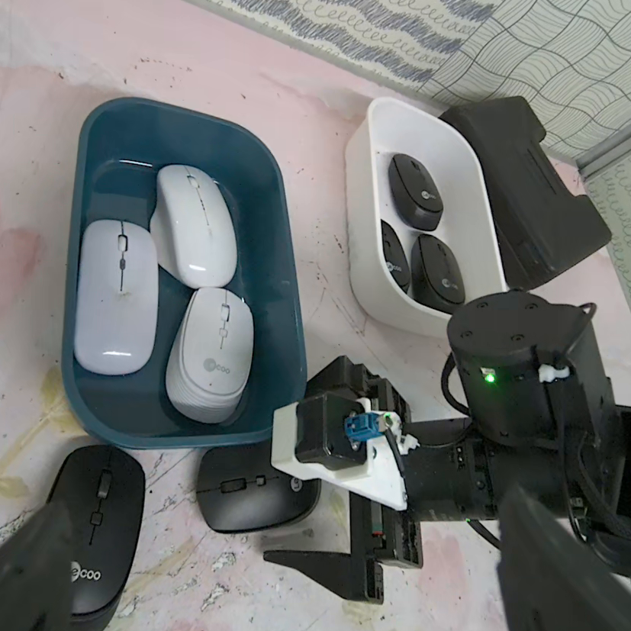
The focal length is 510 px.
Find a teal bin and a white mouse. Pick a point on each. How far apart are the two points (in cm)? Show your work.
Teal bin: at (138, 135), depth ≈ 42.3 cm
White mouse: at (194, 237), depth ≈ 41.2 cm
Offset across the image ≈ 9.2 cm
Depth offset = 42.3 - 41.2 = 1.1 cm
Total distance = √(offset across the image² + depth offset²) = √(9.2² + 1.1²) = 9.3 cm
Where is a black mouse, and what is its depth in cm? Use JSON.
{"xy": [249, 497], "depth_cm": 35.3}
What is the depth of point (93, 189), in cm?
41.7
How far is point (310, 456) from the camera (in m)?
0.263
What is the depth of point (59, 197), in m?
0.404
